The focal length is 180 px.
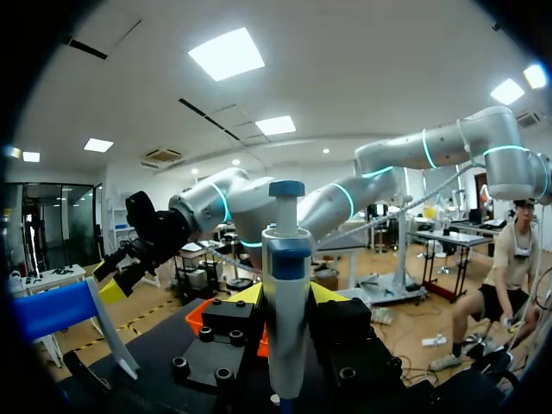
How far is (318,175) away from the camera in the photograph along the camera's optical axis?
5047mm

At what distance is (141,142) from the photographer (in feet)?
8.014

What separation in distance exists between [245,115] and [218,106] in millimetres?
483

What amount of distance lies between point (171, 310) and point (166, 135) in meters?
2.809

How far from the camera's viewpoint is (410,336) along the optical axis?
1039 millimetres

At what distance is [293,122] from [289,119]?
0.217m

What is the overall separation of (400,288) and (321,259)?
2118 mm

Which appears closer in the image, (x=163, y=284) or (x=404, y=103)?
(x=404, y=103)

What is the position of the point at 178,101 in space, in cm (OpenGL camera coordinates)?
(-136.2, 146.4, -170.4)

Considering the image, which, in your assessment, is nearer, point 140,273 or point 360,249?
point 140,273

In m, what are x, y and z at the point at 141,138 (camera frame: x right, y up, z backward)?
(-2.562, 1.390, -2.316)

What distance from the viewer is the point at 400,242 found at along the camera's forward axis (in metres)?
1.932

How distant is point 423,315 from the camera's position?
1.255 metres

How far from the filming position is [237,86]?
1716 mm

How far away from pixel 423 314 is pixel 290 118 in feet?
10.447

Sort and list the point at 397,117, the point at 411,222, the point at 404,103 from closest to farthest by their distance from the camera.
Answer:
the point at 404,103 < the point at 397,117 < the point at 411,222

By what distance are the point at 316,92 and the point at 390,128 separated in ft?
6.227

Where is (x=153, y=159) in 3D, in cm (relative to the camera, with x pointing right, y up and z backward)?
(-312.3, 134.7, -337.1)

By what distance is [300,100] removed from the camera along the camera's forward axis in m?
2.145

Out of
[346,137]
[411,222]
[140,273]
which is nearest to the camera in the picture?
[140,273]

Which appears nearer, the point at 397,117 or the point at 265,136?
the point at 397,117

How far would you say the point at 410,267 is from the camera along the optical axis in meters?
2.623

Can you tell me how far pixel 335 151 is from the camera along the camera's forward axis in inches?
165.53
